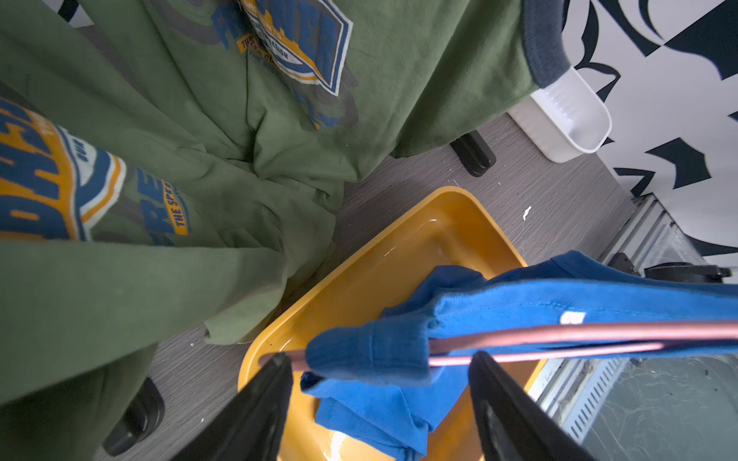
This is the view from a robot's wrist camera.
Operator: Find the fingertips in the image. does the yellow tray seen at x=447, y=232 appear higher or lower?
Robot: Higher.
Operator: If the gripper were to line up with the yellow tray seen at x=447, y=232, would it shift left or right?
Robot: Right.
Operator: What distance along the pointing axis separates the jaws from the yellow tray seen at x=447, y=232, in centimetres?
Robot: 29.7 cm.
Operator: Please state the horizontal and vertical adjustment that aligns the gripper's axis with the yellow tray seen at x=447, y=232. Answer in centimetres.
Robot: 11.3 cm to the right and 11.2 cm down.
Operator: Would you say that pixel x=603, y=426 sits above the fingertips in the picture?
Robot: No.
